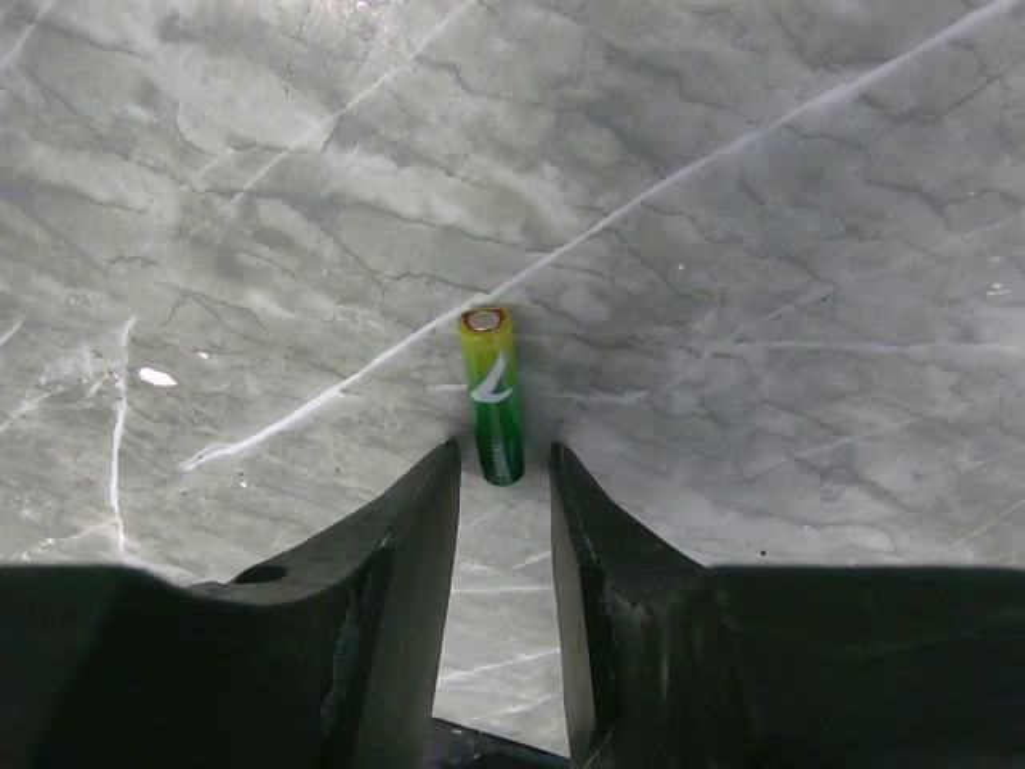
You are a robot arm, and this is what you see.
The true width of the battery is 0.4 in.
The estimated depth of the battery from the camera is 4.8 in.
